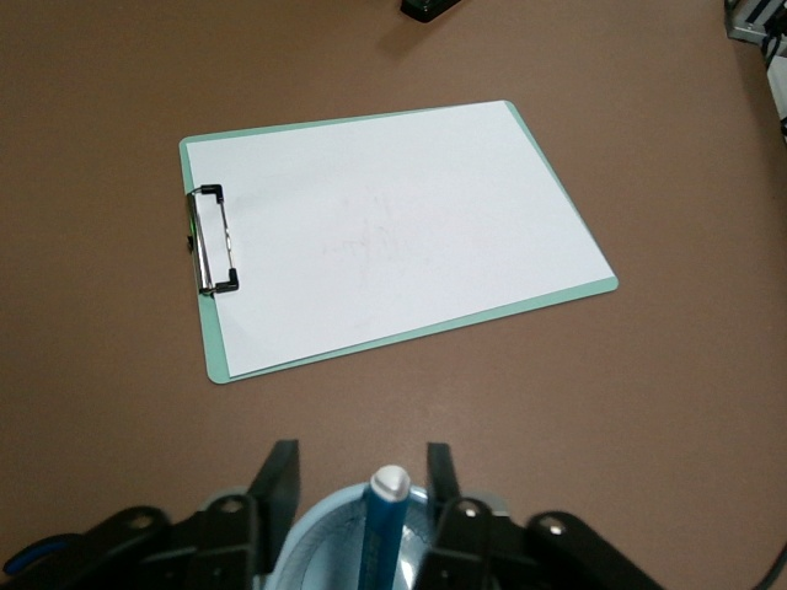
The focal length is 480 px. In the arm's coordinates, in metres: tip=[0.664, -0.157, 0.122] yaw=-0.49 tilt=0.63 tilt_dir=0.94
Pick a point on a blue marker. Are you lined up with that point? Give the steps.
Blue marker: at (386, 497)
Spot straight below the gripper: (363, 476)
Offset right in the image ≈ 0.008 m
Offset up in the image ≈ -0.008 m
Image right, in the arm's axes = (cos(yaw), sin(yaw)) = (cos(-0.49), sin(-0.49)) = (0.882, -0.471)
Image up, in the arm's axes = (-sin(yaw), cos(yaw)) = (0.471, 0.882)
Move = offset right × image right + offset up × image up = 0.008 × (0.882, -0.471) + (-0.008) × (0.471, 0.882) = (0.003, -0.011) m
New position = tip + move = (0.664, -0.157) + (0.003, -0.011) = (0.667, -0.168) m
Distance to move = √(0.003² + (-0.011)²) = 0.011 m
Lined up (within 0.02 m)? 0.011 < 0.02, so yes
